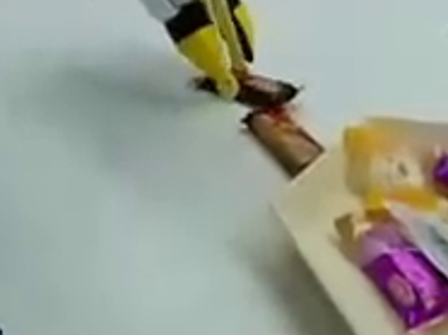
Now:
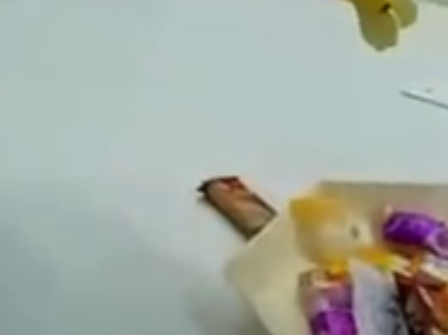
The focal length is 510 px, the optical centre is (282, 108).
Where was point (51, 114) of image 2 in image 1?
[91, 43]
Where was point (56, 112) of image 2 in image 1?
[96, 41]
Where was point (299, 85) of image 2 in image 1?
[346, 21]
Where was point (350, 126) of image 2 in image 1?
[398, 64]
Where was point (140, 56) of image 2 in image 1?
out of view
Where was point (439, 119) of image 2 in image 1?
out of view
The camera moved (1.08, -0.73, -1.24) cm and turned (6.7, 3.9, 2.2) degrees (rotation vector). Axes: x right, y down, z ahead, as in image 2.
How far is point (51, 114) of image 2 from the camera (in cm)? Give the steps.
Match in image 1: (91, 43)
Lens distortion: too large to triangulate
Estimated depth ≈ 49.8 cm
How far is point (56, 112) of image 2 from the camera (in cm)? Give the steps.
Match in image 1: (96, 41)
Lens distortion: too large to triangulate
Estimated depth ≈ 50.8 cm
